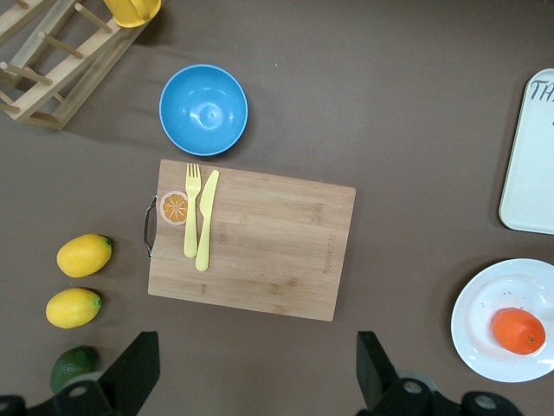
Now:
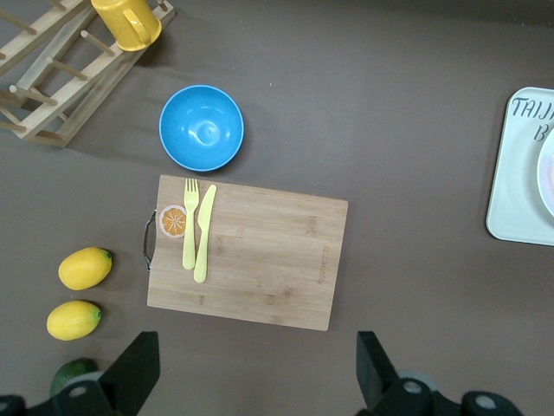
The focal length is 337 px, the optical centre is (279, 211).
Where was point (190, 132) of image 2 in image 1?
[191, 114]
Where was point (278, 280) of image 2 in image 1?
[282, 269]
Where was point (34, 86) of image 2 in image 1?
[28, 64]
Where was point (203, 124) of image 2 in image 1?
[206, 106]
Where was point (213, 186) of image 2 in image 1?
[215, 172]
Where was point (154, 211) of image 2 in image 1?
[154, 197]
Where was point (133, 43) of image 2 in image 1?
[131, 19]
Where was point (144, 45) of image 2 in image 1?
[143, 21]
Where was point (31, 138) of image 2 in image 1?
[26, 119]
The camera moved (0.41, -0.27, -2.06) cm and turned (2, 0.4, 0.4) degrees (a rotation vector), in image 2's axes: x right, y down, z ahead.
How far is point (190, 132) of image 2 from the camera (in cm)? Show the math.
Match in image 1: (191, 114)
Lens distortion: small
Corrected for the turn = (191, 114) rotated by (-2, -0.4, -0.4) degrees = (189, 127)
Parallax in y = 127 - 132 = -5 px, too small to triangulate
Estimated depth ≈ 56.9 cm
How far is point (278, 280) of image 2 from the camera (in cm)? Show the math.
Match in image 1: (282, 269)
Lens distortion: small
Corrected for the turn = (282, 269) rotated by (-2, -0.4, -0.4) degrees = (280, 281)
Parallax in x = 280 - 278 = 2 px, too small to triangulate
Estimated depth ≈ 59.8 cm
